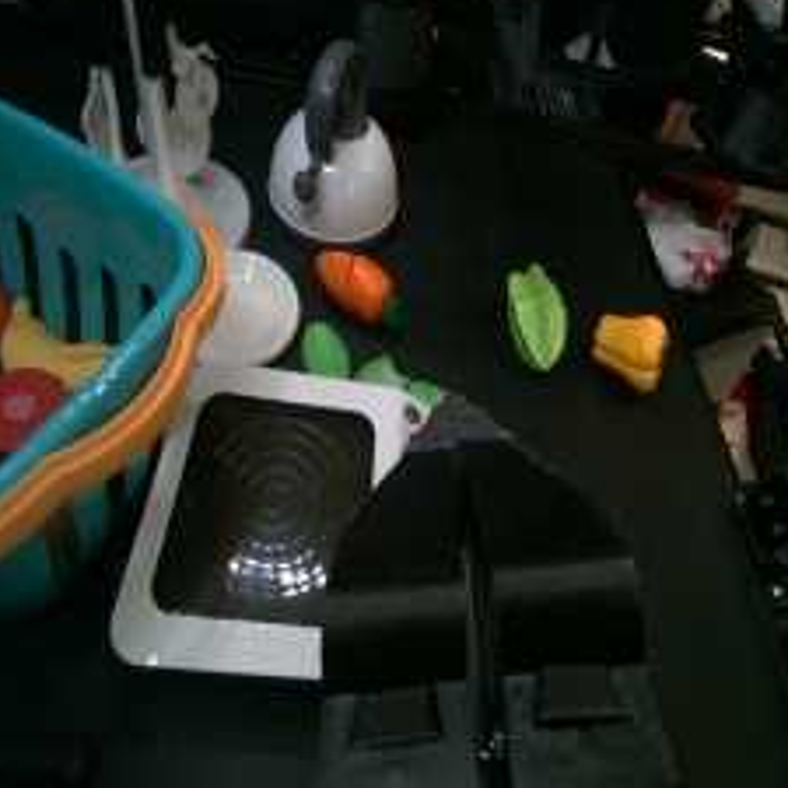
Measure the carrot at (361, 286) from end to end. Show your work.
True size ≈ 7.7 cm
Edges: (315, 259), (396, 307)
Apparent size = √((396 - 315)² + (307 - 259)²) = 94 px
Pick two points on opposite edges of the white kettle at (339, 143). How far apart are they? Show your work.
True size ≈ 9.4 cm
Edges: (278, 143), (386, 143)
Apparent size = 386 - 278 = 108 px
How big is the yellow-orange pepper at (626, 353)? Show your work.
True size ≈ 5.4 cm
Edges: (593, 353), (663, 353)
Apparent size = 663 - 593 = 70 px
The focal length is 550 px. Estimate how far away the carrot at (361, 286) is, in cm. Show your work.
Distance = focal length · true size / apparent size = 550 · 7.7 / 94 = 45.1 cm
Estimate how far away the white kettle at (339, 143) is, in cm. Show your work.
Distance = focal length · true size / apparent size = 550 · 9.4 / 108 = 47.9 cm
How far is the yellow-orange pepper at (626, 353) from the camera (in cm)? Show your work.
Distance = focal length · true size / apparent size = 550 · 5.4 / 70 = 42.4 cm
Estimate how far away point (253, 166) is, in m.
0.526
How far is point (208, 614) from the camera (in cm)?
27.1
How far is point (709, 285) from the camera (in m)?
0.811
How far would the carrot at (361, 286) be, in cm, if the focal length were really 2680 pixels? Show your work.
Distance = focal length · true size / apparent size = 2680 · 7.7 / 94 = 219.5 cm
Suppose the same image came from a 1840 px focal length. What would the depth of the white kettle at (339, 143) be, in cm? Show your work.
Distance = focal length · true size / apparent size = 1840 · 9.4 / 108 = 160.1 cm
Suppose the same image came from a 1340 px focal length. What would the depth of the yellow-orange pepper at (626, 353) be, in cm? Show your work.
Distance = focal length · true size / apparent size = 1340 · 5.4 / 70 = 103.4 cm
